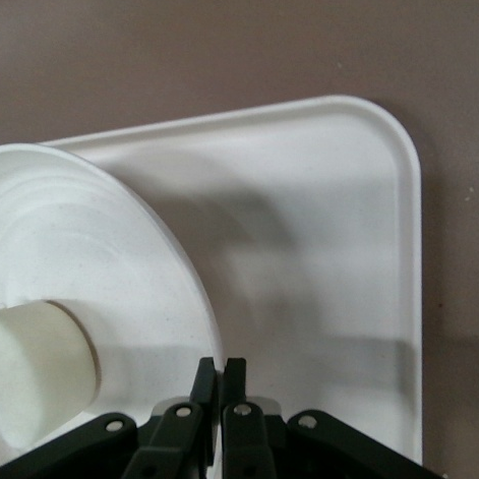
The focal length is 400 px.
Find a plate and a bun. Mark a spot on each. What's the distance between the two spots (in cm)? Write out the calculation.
Plate: pixel (72, 244), depth ≈ 19.1 cm
Bun: pixel (34, 366), depth ≈ 17.2 cm
Difference in the image plane ≈ 5.4 cm
Depth difference = 19.1 − 17.2 = 1.9 cm
Straight-line distance = √(difference in the image plane² + depth difference²) = √(5.4² + 1.9²) = 5.7 cm
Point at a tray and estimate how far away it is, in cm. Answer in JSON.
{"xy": [327, 244], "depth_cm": 17.2}
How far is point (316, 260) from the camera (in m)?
0.17
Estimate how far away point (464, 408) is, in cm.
15.8
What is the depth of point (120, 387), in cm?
20.0
